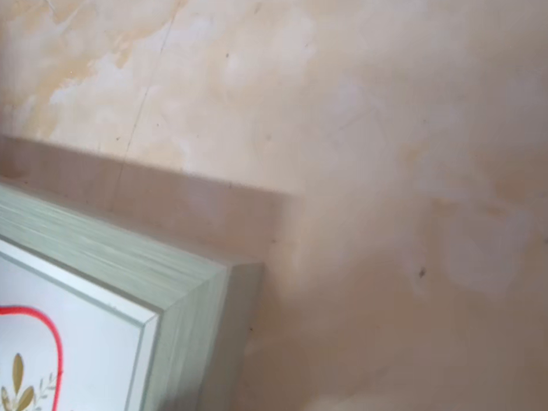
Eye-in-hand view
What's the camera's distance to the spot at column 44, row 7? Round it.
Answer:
14 cm
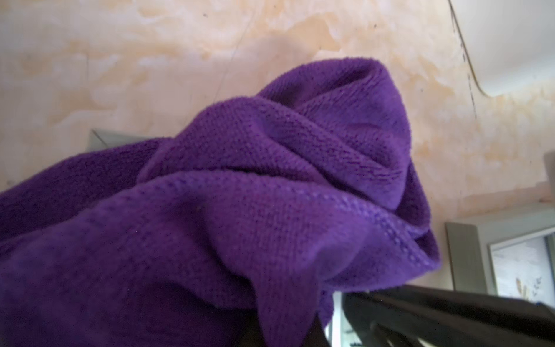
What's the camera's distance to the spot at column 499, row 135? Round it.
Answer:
19 cm
